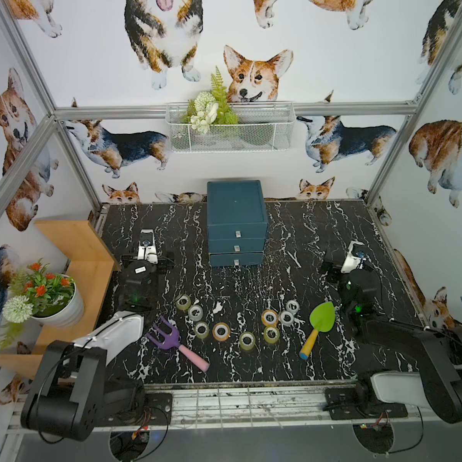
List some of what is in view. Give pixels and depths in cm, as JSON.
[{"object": "green toy shovel", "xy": [322, 318], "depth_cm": 91.4}, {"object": "purple toy garden fork", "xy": [171, 340], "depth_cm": 86.7}, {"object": "potted red flower plant", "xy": [55, 301], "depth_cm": 76.7}, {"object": "fern and white flowers", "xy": [206, 109], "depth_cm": 80.6}, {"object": "white wire basket", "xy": [261, 127], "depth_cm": 86.2}]
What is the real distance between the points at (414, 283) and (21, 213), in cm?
127.7
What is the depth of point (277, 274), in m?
1.019
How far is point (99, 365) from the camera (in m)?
0.439
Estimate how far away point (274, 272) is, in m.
1.023
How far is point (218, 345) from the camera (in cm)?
86.2
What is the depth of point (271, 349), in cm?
85.1
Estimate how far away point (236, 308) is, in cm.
93.7
